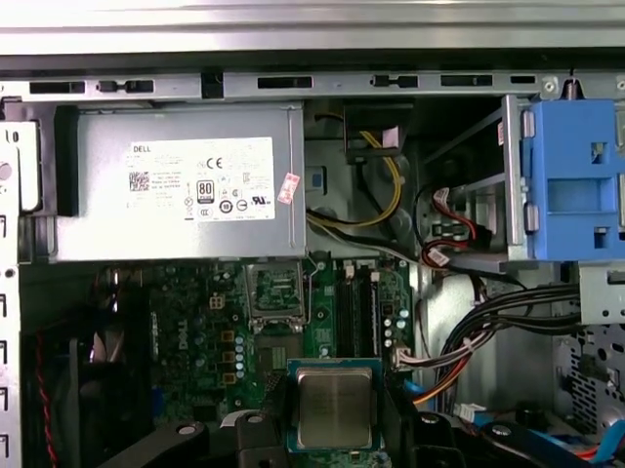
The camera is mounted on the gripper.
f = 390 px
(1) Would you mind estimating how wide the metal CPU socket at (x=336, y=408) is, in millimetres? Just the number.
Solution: 29
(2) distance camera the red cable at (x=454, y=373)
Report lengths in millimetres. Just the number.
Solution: 287
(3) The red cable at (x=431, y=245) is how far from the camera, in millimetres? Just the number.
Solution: 312
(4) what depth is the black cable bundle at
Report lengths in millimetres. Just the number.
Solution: 283
